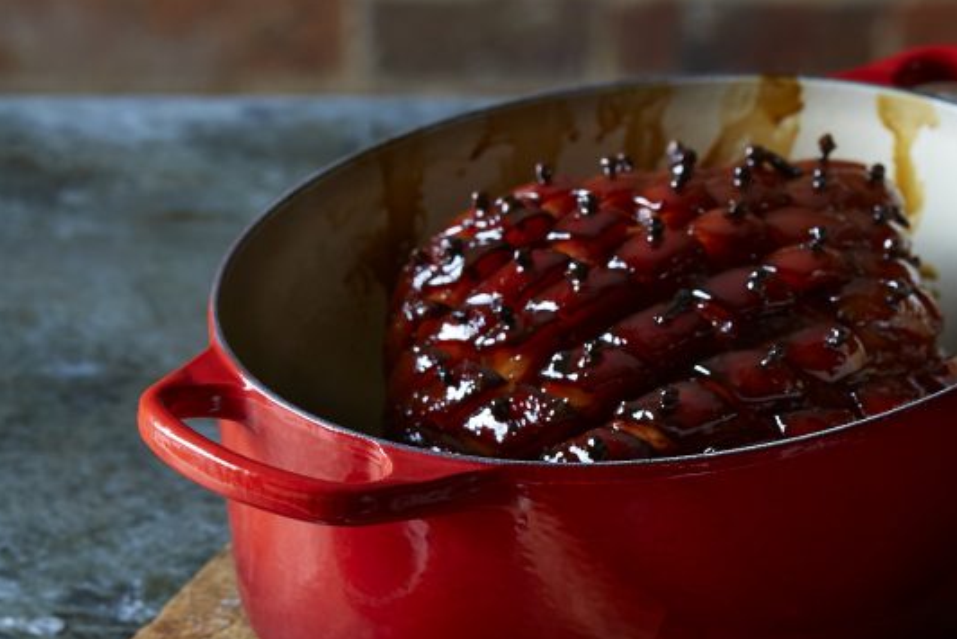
Measure how far the glazed ham located at 661,314 and the red cast iron casserole dish located at 686,530 are from each other. [inches] A rough figure will do. Just the number.
=> 4
camera to the red cast iron casserole dish distance pls
[inches] A rough figure will do. Just the number.
=> 35
